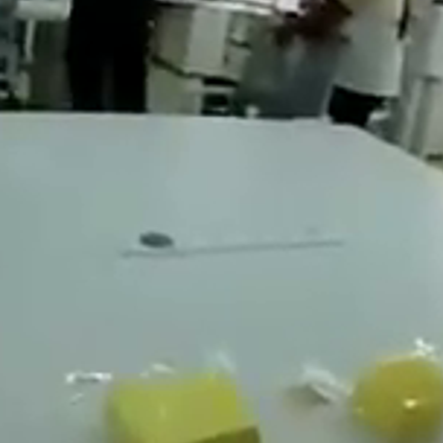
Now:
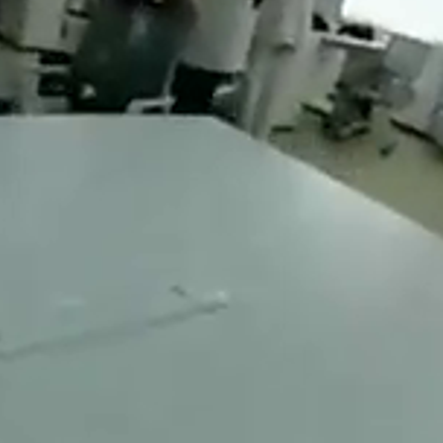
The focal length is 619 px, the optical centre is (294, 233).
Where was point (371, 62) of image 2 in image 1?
out of view
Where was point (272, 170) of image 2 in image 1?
[393, 161]
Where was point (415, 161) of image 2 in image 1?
out of view
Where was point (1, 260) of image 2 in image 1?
[176, 203]
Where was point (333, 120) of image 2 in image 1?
out of view
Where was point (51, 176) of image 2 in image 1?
[215, 157]
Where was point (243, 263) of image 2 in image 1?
[361, 221]
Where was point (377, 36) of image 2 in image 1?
out of view
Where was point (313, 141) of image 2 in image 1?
out of view
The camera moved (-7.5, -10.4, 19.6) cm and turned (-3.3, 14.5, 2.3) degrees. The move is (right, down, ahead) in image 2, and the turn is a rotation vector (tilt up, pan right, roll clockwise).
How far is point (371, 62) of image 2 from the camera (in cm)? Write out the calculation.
In image 1: out of view, so can't triangulate
Depth ≈ 488.3 cm
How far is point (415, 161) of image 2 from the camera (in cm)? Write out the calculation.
In image 1: out of view, so can't triangulate
Depth ≈ 484.3 cm
